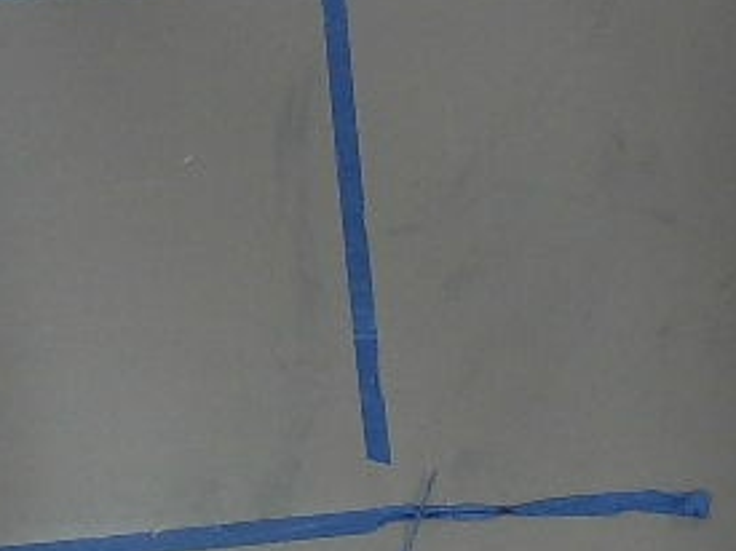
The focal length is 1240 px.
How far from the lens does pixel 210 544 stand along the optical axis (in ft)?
1.659

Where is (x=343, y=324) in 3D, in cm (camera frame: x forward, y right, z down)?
(51.9, -1.0, 2.1)

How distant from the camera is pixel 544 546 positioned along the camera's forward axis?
0.508m

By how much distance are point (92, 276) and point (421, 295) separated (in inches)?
5.40

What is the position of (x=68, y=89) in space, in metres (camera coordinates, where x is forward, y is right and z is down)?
(0.529, -0.125, -0.077)

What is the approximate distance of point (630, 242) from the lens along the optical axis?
526 millimetres

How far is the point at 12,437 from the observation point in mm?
509

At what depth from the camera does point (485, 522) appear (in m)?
0.509

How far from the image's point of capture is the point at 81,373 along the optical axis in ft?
1.685

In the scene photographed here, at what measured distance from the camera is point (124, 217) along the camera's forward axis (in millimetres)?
523

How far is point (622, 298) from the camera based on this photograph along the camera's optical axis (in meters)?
0.523

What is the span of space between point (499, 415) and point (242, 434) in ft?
0.352

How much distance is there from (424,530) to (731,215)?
7.28 inches

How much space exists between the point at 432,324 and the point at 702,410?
0.389 ft

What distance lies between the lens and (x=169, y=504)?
0.507 m

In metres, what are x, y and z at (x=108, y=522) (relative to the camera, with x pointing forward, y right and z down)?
(0.506, -0.107, 0.102)

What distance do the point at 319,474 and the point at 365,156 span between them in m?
0.134

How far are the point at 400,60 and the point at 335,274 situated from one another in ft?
0.308
